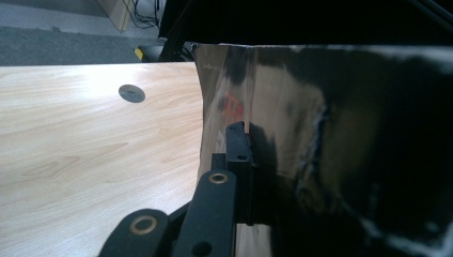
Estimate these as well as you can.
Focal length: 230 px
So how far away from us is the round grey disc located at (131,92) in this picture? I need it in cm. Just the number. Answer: 44.9
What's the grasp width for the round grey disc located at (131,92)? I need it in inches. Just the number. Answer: 1.9
